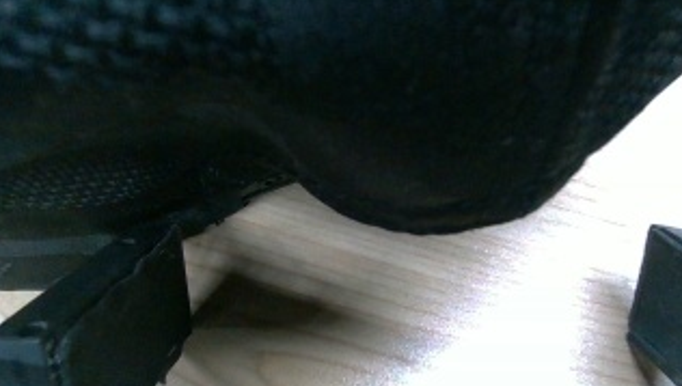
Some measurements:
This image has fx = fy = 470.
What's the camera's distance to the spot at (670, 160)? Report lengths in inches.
The camera is 4.6 inches from the spot at (670, 160).
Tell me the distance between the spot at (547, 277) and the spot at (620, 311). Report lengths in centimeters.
They're about 1.7 centimeters apart.
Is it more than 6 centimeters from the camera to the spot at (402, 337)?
yes
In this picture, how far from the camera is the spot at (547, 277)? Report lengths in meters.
Roughly 0.107 meters from the viewpoint.
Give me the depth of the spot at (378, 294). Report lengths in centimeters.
Looks like 10.8 centimeters.
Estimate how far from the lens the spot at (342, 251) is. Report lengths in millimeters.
Maybe 114 millimeters.
